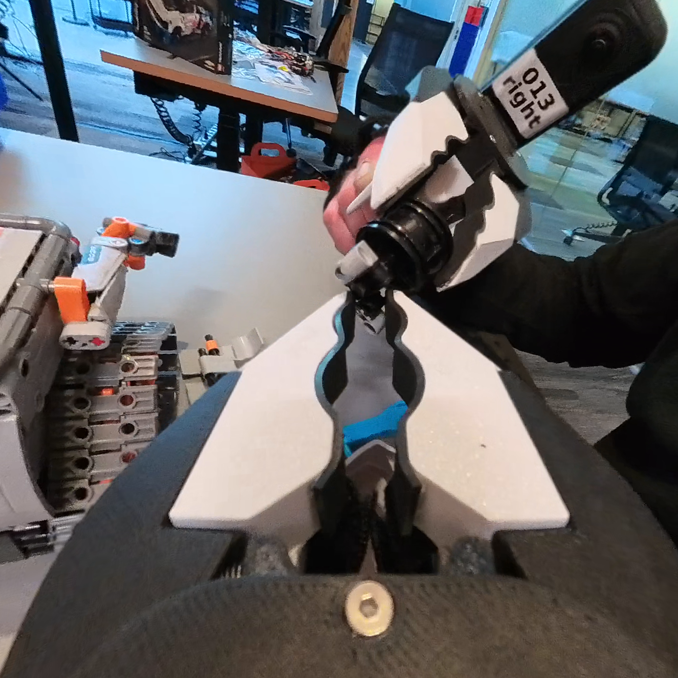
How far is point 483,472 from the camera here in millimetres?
68

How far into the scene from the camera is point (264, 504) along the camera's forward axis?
67mm

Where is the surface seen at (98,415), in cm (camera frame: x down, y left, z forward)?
(3.2, 9.6, 17.1)

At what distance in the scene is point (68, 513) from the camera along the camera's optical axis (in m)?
0.166

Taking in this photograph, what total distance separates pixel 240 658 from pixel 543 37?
0.269 metres

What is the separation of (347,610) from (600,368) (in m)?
2.130

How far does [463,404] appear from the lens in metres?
0.083

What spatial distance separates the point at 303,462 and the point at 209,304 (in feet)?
0.937

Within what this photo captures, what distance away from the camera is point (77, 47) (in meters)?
3.716

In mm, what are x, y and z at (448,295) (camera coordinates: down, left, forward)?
(-39, -105, 359)

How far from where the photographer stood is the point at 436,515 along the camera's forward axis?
6.7 centimetres

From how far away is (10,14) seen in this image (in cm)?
310.8

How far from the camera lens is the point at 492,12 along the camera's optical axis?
10.714ft

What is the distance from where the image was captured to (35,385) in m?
0.142

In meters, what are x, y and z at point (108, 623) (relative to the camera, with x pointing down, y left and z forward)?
(0.037, 0.029, 0.054)
